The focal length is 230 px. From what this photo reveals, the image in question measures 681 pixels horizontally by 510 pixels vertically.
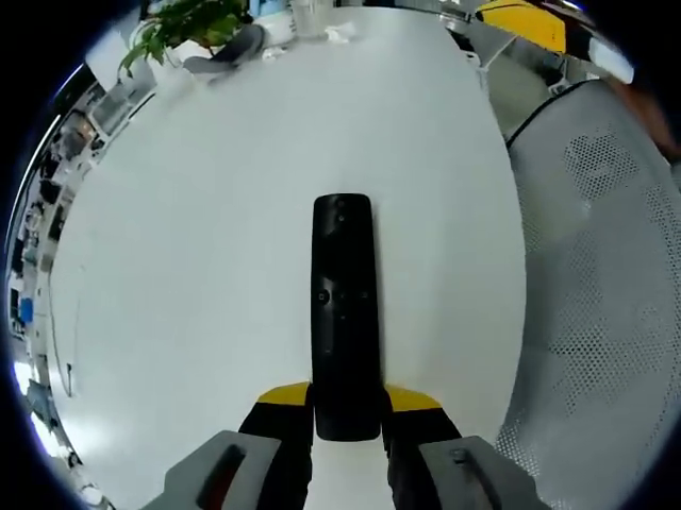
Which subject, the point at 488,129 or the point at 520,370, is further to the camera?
the point at 488,129

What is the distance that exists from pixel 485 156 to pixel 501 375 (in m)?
0.189

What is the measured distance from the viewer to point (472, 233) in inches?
5.74

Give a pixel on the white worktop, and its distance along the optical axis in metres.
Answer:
[213,266], 0.148 metres

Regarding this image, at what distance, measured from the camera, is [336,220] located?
122mm

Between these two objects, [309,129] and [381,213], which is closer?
[381,213]

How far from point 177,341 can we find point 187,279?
0.051 m

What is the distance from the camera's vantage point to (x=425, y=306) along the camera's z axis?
135 millimetres

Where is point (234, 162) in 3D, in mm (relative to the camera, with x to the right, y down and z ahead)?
(-113, -107, 174)

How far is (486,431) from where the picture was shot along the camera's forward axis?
0.354 feet

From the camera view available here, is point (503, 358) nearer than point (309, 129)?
Yes

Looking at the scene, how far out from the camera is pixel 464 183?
0.157m

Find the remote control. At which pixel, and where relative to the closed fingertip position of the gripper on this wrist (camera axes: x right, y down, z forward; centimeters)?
(343, 308), offset (-0.2, -3.3, -1.2)

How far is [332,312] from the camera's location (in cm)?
11.2

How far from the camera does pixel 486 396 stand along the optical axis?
116 mm

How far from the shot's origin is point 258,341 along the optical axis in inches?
5.25

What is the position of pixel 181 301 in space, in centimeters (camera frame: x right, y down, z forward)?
(-13.8, 2.2, 14.2)

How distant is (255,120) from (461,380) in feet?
0.999

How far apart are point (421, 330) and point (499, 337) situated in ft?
0.194
